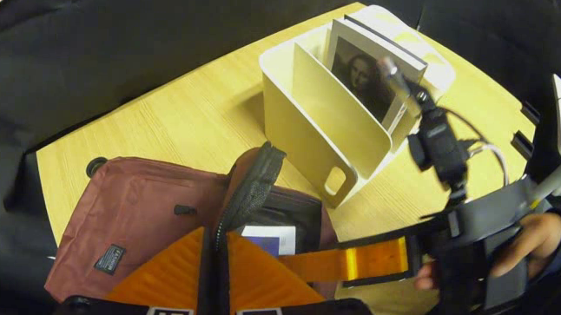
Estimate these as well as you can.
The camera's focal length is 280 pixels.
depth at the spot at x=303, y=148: 18 inches
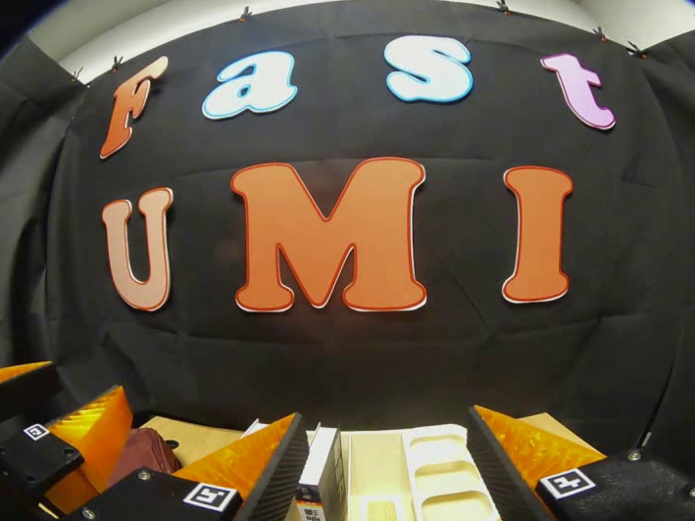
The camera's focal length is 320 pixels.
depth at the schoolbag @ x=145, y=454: 15 inches
